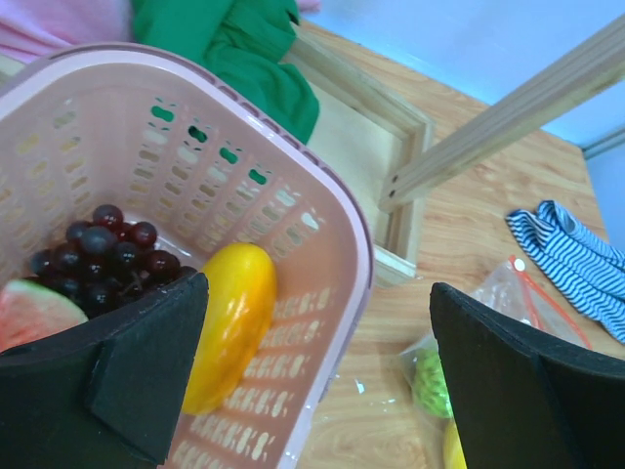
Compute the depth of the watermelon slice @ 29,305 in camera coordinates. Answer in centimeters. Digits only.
19.6
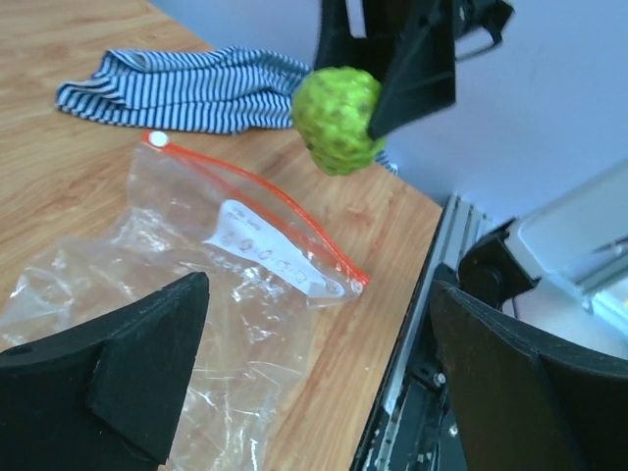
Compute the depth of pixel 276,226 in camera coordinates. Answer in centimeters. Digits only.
34.3
